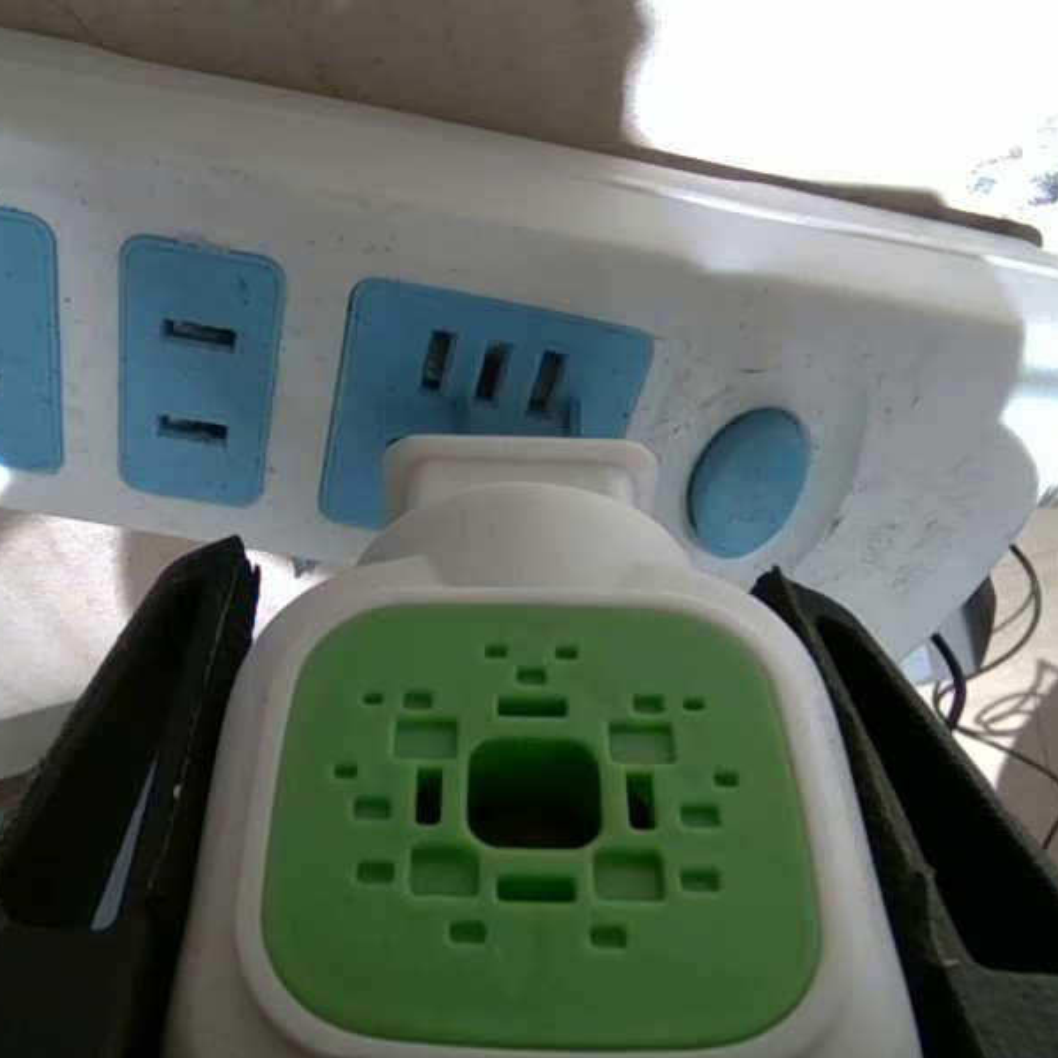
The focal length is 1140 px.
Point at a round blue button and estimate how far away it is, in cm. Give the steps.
Location: (751, 483)
Edge pixels: (704, 547), (791, 416)
Size in the image = √((791 − 704)² + (547 − 416)²) = 157 px
Actual size ≈ 2.1 cm
Depth = focal length × actual size ÷ size in the image = 1140 × 2.1 ÷ 157 = 15.2 cm
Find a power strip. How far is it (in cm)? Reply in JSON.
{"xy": [329, 232], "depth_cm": 13.2}
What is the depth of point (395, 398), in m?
0.145
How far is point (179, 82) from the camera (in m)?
0.135
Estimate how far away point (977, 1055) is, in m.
0.071
